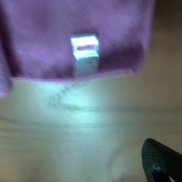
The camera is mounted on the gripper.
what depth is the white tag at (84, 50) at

0.145 metres, roughly.

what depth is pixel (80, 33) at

0.138 metres, roughly.

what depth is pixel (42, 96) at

0.173 metres, roughly.

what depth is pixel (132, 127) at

0.188 metres, roughly.

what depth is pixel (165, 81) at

0.163 metres, roughly.

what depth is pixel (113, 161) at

0.214 metres, roughly.

